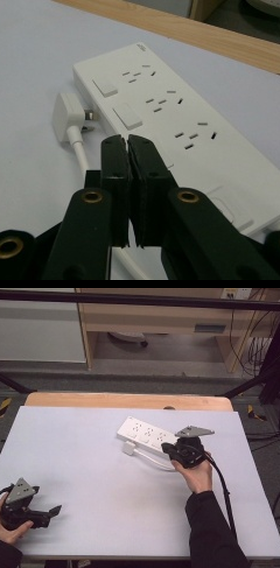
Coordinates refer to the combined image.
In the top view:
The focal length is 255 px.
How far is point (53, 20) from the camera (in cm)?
37.9
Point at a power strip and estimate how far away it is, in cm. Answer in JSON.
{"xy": [183, 125], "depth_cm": 20.8}
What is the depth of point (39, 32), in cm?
36.2
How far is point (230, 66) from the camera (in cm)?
28.9
